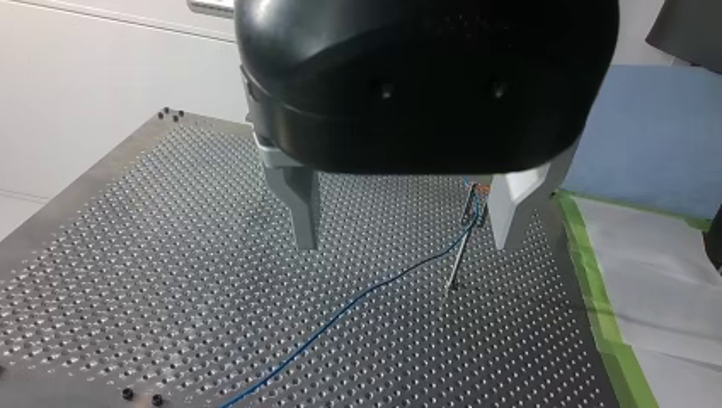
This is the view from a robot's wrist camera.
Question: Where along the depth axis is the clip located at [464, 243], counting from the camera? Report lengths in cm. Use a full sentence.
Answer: Looking through the camera, the clip located at [464, 243] is about 70.6 centimetres away.

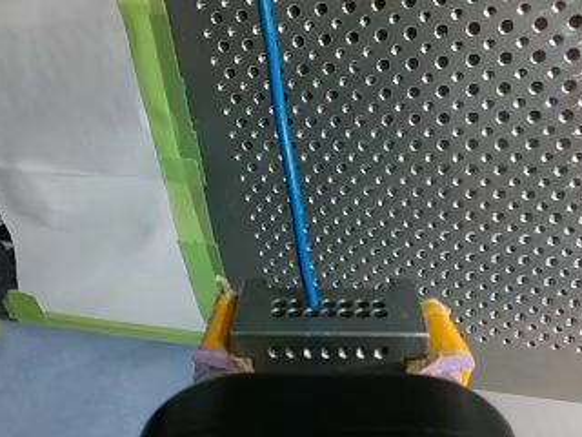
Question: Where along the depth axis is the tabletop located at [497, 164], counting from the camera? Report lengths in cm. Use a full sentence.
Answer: Looking through the camera, the tabletop located at [497, 164] is about 39.3 centimetres away.

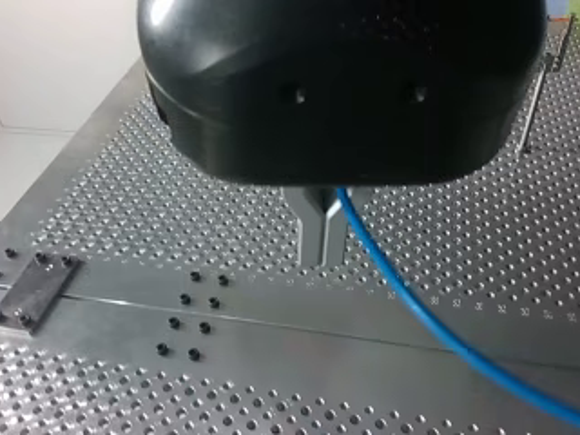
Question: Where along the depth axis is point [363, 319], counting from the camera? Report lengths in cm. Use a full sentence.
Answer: Looking through the camera, point [363, 319] is about 50.8 centimetres away.

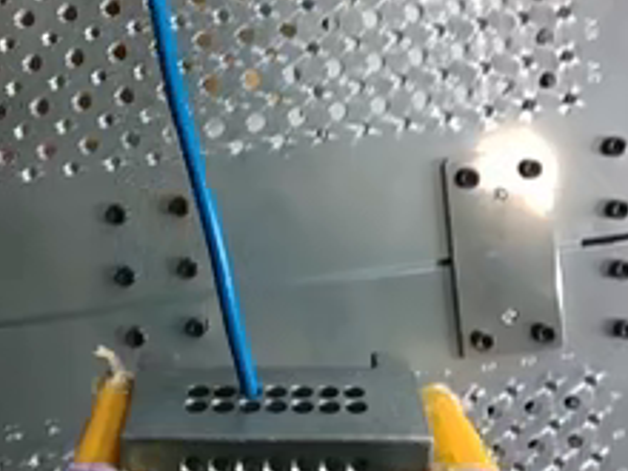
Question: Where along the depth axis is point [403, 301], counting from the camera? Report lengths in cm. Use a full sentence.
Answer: Looking through the camera, point [403, 301] is about 42.7 centimetres away.

